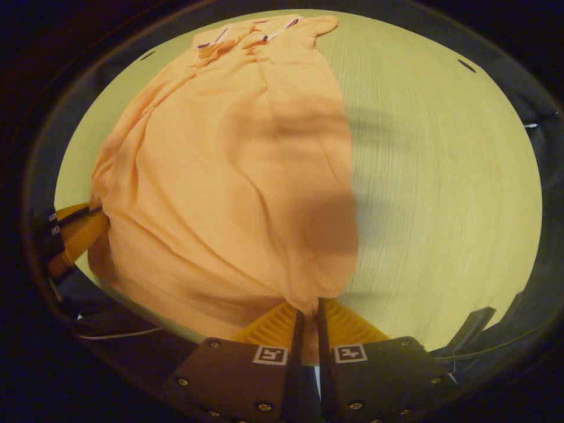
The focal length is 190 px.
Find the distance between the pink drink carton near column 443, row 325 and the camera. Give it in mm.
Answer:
Not in view
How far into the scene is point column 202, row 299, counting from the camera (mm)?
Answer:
About 132 mm
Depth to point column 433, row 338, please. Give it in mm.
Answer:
About 104 mm
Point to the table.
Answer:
column 442, row 194
